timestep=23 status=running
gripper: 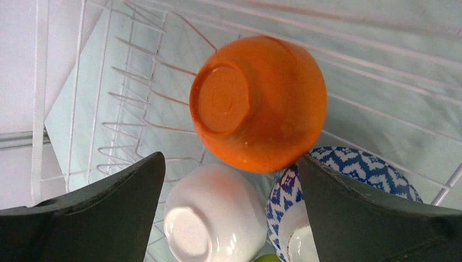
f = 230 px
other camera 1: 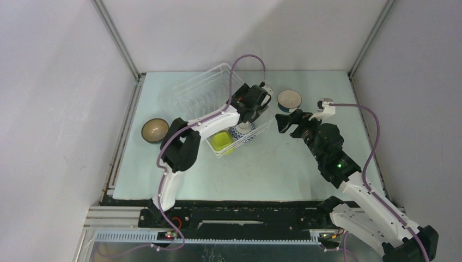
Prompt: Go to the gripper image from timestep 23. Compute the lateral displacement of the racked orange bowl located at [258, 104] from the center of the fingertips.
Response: right by 0.7 in

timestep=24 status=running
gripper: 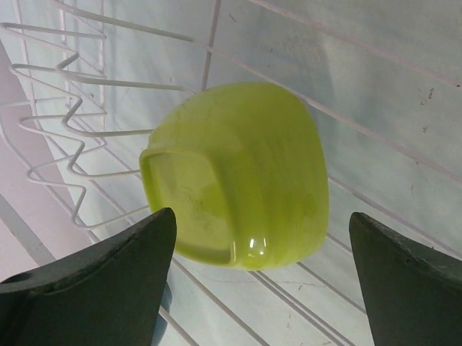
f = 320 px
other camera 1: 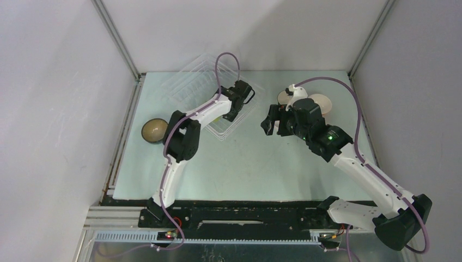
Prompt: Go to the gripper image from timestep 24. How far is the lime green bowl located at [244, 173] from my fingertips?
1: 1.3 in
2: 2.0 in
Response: 1

